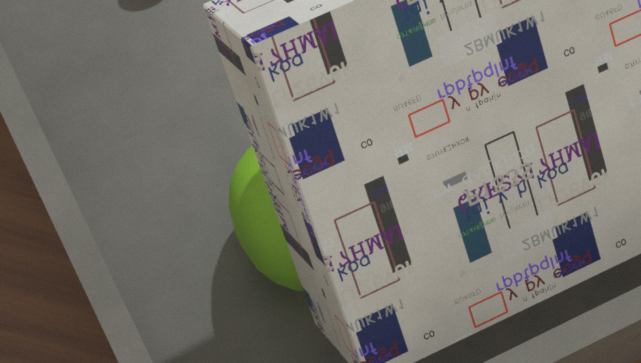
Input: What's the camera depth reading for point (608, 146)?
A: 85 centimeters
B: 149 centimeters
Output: A
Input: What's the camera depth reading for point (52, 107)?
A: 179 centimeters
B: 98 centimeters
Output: B
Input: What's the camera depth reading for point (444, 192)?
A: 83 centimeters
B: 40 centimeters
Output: A
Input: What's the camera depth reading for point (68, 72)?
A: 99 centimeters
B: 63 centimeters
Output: A
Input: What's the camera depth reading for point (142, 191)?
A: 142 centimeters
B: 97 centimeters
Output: B
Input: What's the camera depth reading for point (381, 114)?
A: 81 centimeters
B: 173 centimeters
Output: A
